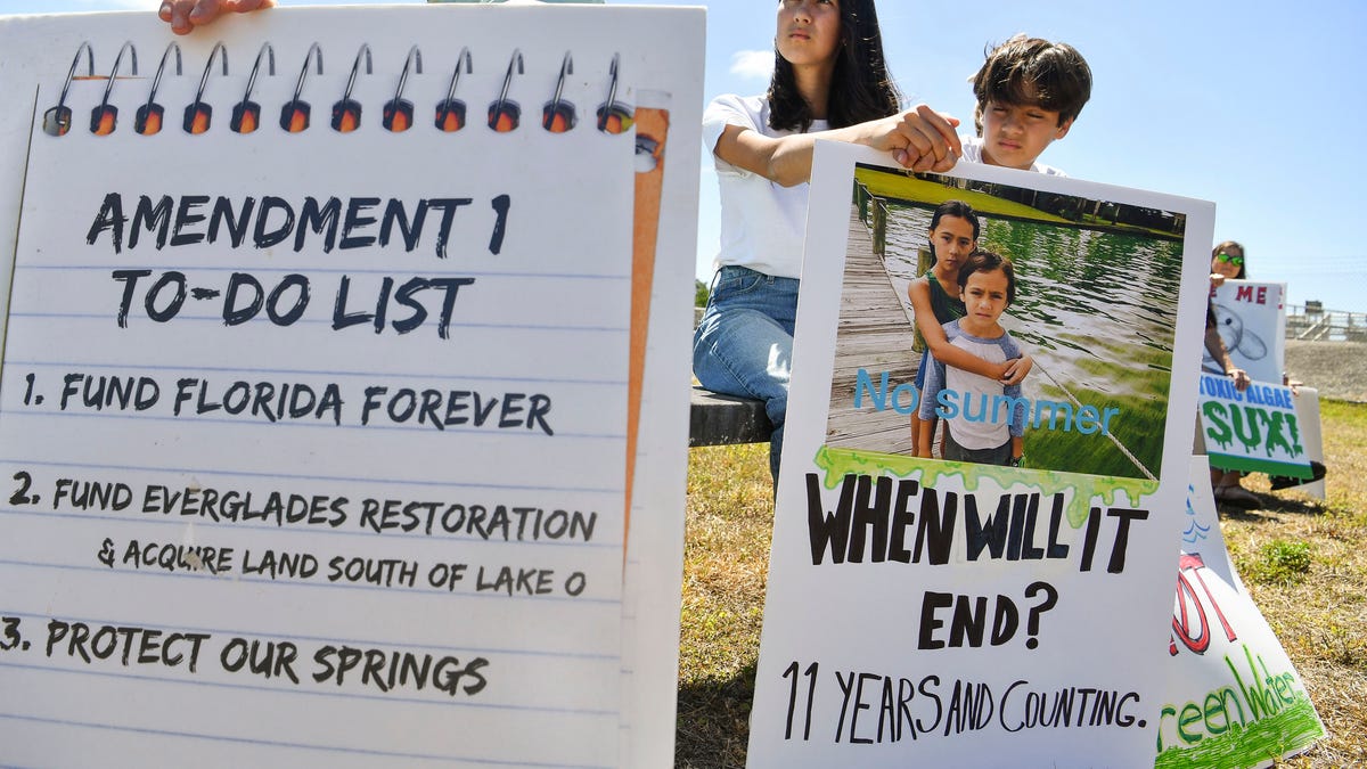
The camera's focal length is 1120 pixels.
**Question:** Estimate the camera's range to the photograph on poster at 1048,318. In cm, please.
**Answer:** I'd say 177.0 centimetres.

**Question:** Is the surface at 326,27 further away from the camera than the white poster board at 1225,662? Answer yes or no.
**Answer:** No.

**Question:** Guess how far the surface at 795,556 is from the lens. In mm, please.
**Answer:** Around 1605 millimetres.

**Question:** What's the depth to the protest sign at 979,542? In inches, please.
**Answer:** 67.0 inches.

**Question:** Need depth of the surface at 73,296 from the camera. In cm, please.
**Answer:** 153.4 centimetres, roughly.

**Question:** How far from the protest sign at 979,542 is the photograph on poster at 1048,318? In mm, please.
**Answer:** They're about 375 millimetres apart.

